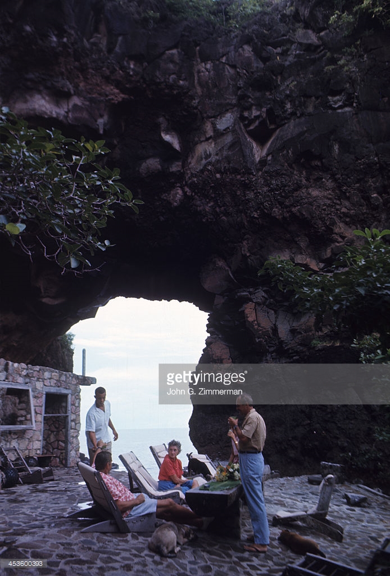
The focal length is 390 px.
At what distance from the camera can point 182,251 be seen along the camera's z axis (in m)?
14.9

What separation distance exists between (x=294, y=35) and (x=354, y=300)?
42.1 ft

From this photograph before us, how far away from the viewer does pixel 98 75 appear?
38.7ft

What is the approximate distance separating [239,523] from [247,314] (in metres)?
8.24

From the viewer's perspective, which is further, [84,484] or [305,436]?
[305,436]

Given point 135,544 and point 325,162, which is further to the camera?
point 325,162

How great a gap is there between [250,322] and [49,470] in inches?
275

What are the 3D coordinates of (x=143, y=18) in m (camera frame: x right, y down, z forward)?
(-1.70, -8.81, 12.88)

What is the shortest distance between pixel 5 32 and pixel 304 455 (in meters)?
14.5

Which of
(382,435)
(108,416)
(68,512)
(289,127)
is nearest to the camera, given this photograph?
(68,512)

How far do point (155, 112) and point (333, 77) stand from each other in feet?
18.8

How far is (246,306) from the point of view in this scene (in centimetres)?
1288

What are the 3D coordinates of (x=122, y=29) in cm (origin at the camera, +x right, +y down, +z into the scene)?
(-226, -810, 1234)

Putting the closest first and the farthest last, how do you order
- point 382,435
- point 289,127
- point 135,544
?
point 135,544
point 382,435
point 289,127

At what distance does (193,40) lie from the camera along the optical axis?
13180 mm

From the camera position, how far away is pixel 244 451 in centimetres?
470

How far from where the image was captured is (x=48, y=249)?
13219 millimetres

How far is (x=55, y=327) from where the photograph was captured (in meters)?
16.1

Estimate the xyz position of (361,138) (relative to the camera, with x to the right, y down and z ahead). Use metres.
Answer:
(5.07, -4.56, 12.02)

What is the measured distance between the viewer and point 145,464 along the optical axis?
40812 millimetres

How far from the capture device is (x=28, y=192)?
3594 millimetres

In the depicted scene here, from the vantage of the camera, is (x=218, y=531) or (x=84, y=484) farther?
(x=84, y=484)

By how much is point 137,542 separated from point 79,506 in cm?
230
